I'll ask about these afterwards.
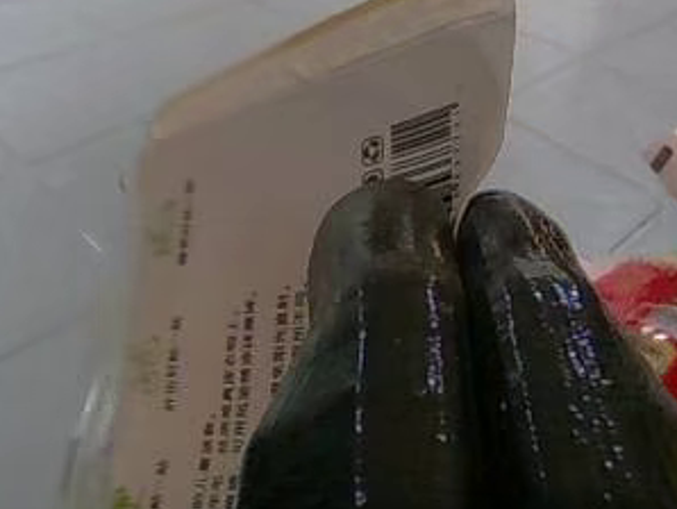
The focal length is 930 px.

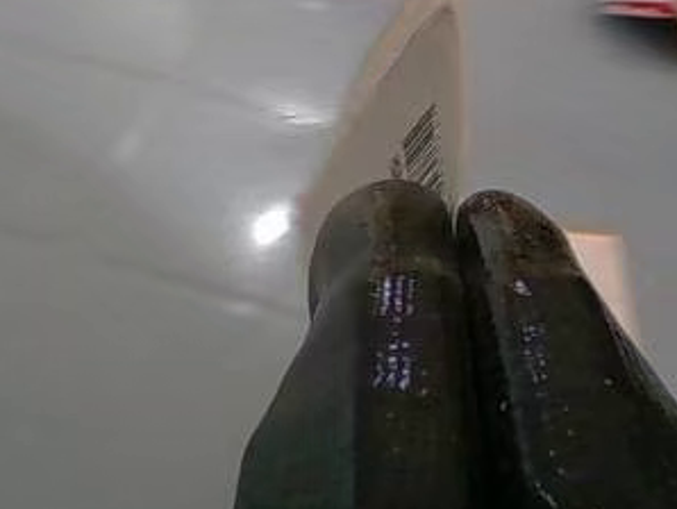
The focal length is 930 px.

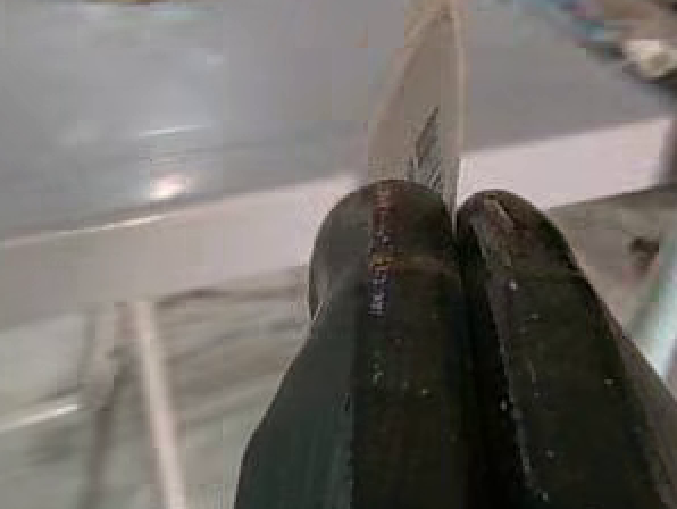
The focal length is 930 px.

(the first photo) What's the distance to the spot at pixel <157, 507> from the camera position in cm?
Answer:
13.4 cm
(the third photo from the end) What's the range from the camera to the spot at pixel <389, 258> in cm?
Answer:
8.1 cm
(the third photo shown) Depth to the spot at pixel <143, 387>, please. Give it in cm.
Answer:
88.2 cm
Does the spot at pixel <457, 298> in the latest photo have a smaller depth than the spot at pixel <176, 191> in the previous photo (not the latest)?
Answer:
yep
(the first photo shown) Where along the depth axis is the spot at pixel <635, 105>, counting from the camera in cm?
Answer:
49.7 cm
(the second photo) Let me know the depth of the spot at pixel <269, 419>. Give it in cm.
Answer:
7.1 cm
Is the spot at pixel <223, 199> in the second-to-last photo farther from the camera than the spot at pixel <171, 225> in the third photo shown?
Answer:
nope
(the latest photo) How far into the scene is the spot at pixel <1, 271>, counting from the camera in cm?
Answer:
35.7 cm
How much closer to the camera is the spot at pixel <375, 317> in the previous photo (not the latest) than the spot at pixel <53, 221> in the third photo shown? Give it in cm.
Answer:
30.4 cm
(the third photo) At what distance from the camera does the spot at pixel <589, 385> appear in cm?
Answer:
6.5 cm
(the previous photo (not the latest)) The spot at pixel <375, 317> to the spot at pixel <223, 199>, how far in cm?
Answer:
25.5 cm
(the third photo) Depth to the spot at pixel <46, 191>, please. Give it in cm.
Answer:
38.9 cm
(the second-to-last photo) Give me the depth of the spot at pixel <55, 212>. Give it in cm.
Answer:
30.6 cm
